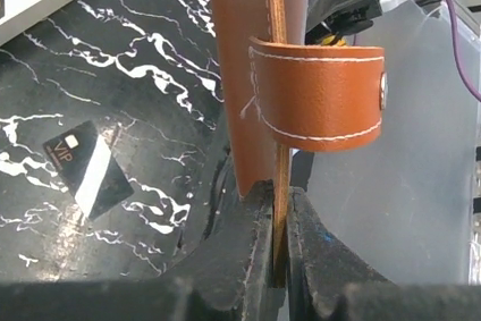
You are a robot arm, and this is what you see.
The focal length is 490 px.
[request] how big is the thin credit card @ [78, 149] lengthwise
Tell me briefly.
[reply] Looks like 8.5cm.
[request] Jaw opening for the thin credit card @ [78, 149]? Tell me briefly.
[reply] 5.1cm or so.
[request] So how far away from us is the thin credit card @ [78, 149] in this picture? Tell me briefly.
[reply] The camera is 47.1cm from the thin credit card @ [78, 149].
